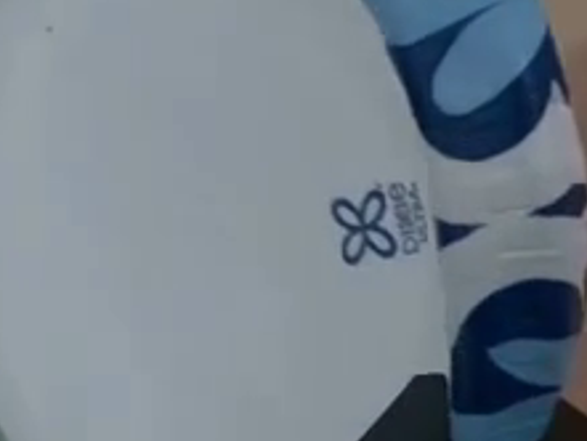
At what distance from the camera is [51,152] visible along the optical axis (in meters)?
0.17

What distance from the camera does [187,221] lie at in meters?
0.16

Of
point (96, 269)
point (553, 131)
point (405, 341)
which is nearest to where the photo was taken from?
point (553, 131)

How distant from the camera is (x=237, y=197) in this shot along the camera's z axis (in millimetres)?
152

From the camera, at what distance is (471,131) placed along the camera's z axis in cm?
7.6

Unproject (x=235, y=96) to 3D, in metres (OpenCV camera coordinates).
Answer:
(-0.010, -0.021, 0.153)

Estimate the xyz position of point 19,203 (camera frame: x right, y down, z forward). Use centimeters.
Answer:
(-5.2, -0.3, 17.3)

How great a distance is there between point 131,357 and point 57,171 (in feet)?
0.12

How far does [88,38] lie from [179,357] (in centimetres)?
6.1

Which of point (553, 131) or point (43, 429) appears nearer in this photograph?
point (553, 131)

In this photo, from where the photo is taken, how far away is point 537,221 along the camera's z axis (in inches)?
2.94

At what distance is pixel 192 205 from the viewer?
15.6 cm

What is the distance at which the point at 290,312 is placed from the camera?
5.79 inches

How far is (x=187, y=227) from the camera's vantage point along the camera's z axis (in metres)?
0.16

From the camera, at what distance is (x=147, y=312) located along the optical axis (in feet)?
0.52

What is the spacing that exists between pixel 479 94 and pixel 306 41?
0.07 m

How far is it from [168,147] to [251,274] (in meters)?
0.03

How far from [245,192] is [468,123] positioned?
3.13 inches

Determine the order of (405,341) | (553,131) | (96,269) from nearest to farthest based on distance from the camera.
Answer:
1. (553,131)
2. (405,341)
3. (96,269)

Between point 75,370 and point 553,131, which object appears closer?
point 553,131

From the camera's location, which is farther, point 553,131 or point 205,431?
point 205,431

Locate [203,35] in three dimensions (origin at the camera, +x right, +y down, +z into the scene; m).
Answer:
(-0.015, -0.032, 0.155)
